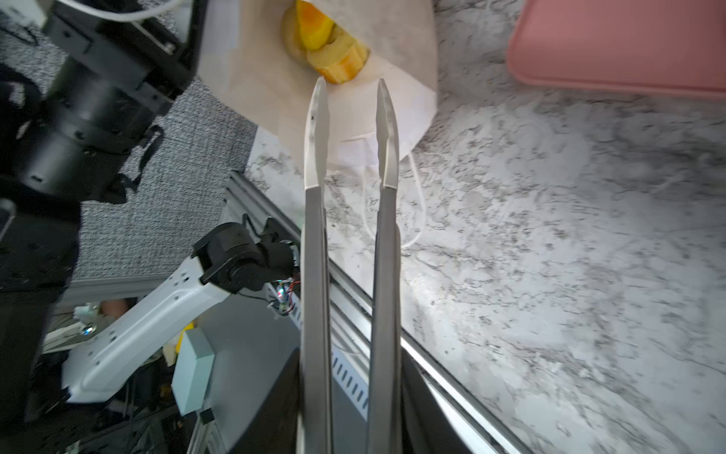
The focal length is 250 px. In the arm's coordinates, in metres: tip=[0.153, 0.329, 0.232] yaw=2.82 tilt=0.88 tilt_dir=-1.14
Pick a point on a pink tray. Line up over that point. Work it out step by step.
Pink tray: at (641, 46)
Spot straight below the gripper: (484, 293)
Offset right in the image ≈ 0.128 m
Offset up in the image ≈ 0.190 m
Image right, in the arm's axes = (cos(yaw), sin(yaw)) = (cos(2.82), sin(2.82)) = (-0.949, 0.316)
Image up, in the arm's axes = (-sin(yaw), cos(yaw)) = (-0.316, -0.949)
Move = offset right × image right + offset up × image up = 0.128 × (-0.949, 0.316) + 0.190 × (-0.316, -0.949) = (-0.182, -0.140) m
New position = tip + move = (0.153, 0.329) + (-0.182, -0.140) = (-0.029, 0.189) m
Distance to move = √((-0.182)² + (-0.140)²) = 0.230 m
Lined up to begin with (within 0.02 m)? 0.230 ≥ 0.02, so no
